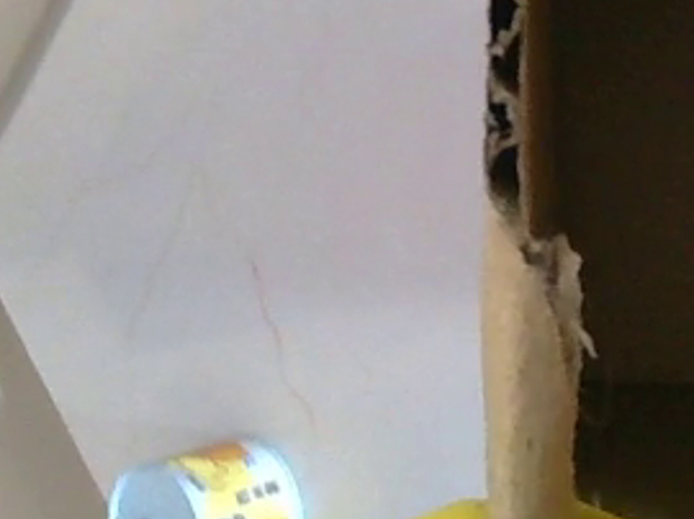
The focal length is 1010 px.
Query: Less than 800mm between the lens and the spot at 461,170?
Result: yes
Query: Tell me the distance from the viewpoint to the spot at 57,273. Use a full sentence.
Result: The camera is separated from the spot at 57,273 by 680mm.
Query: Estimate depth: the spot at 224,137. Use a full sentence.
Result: From where the picture was taken, the spot at 224,137 is about 562mm away.
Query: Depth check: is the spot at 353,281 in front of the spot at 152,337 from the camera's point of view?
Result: yes
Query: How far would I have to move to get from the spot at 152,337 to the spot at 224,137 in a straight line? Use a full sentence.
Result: The spot at 224,137 lies at a distance from the spot at 152,337 of about 133mm.
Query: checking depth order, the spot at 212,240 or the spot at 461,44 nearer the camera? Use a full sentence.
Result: Of the spot at 212,240 and the spot at 461,44, the camera is closer to the spot at 461,44.
